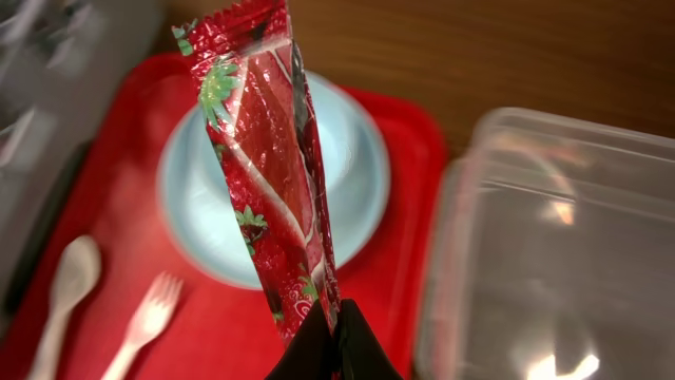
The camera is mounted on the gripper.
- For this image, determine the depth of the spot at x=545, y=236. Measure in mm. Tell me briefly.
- Seen from the camera, the spot at x=545, y=236 lies at a depth of 281 millimeters.
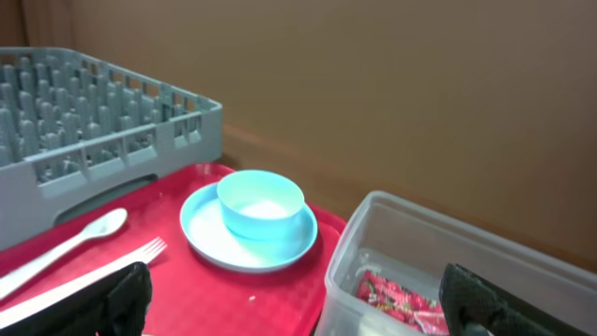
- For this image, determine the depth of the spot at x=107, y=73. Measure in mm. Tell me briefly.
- Seen from the camera, the spot at x=107, y=73 lies at a depth of 664 millimeters.
